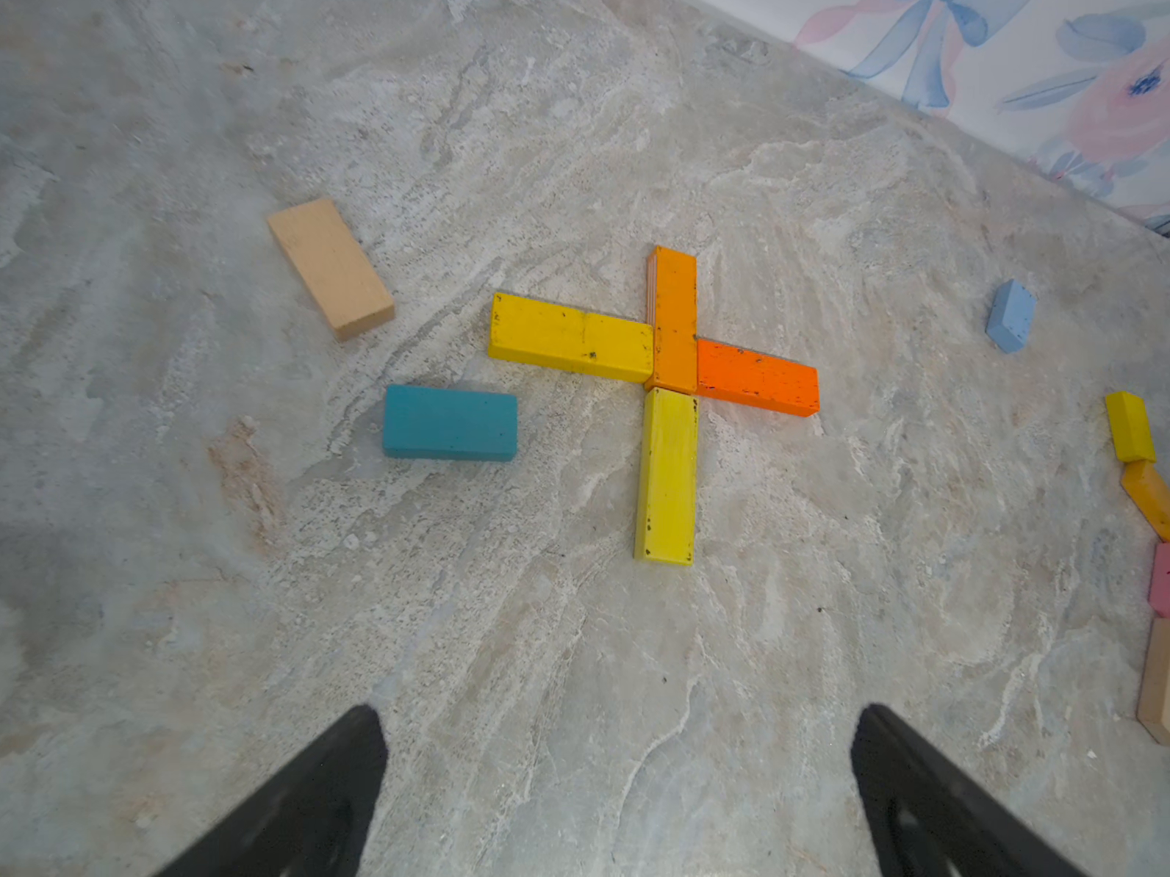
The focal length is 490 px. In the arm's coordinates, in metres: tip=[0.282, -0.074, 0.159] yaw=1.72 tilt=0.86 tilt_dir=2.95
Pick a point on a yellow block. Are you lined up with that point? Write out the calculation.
Yellow block: pixel (541, 333)
Where the gripper would land if lowered straight down: (509, 663)
Offset right in the image ≈ 0.003 m
Offset up in the image ≈ 0.149 m
Image right, in the arm's axes = (cos(yaw), sin(yaw)) = (cos(1.72), sin(1.72)) = (-0.149, 0.989)
Image up, in the arm's axes = (-sin(yaw), cos(yaw)) = (-0.989, -0.149)
Move = offset right × image right + offset up × image up = 0.003 × (-0.149, 0.989) + 0.149 × (-0.989, -0.149) = (-0.148, -0.019) m
Target = tip + move = (0.282, -0.074) + (-0.148, -0.019) = (0.134, -0.093) m
Length of the move = √((-0.148)² + (-0.019)²) = 0.149 m
Lined up (within 0.02 m)? 0.149 ≥ 0.02, so no
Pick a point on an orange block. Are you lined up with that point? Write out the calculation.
Orange block: pixel (742, 376)
Where the gripper would land if lowered straight down: (509, 663)
Offset right in the image ≈ 0.126 m
Offset up in the image ≈ 0.148 m
Image right, in the arm's axes = (cos(yaw), sin(yaw)) = (cos(1.72), sin(1.72)) = (-0.149, 0.989)
Image up, in the arm's axes = (-sin(yaw), cos(yaw)) = (-0.989, -0.149)
Move = offset right × image right + offset up × image up = 0.126 × (-0.149, 0.989) + 0.148 × (-0.989, -0.149) = (-0.165, 0.103) m
Target = tip + move = (0.282, -0.074) + (-0.165, 0.103) = (0.117, 0.029) m
Length of the move = √((-0.165)² + 0.103²) = 0.195 m
Lined up (within 0.02 m)? 0.195 ≥ 0.02, so no
